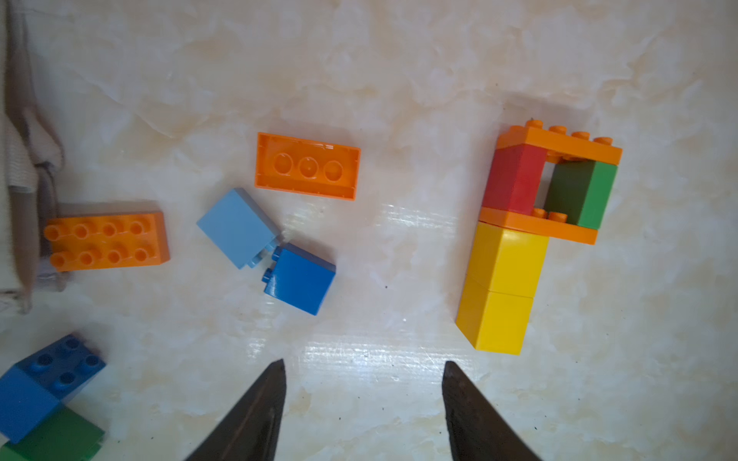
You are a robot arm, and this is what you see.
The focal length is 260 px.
The forward distance from the fingertips along the gripper's pointing direction to the stem is 7 cm.
In the gripper's forward direction, the gap from the tips to the studded orange plate at pixel (106, 241) measures 8 cm.
The left/right displacement of the stem relative to the tool tip is 9 cm right.
The gripper-frame move from the fingertips to the upturned orange plate at pixel (308, 165) is 4 cm left, 5 cm up and 10 cm forward.
Measured along the approach axis, the fingertips are short of the light blue brick by 8 cm.
Measured left/right from the fingertips, the light blue brick sits 8 cm left.
The left-right offset of the studded orange plate at pixel (106, 241) with respect to the end effector is 16 cm left.
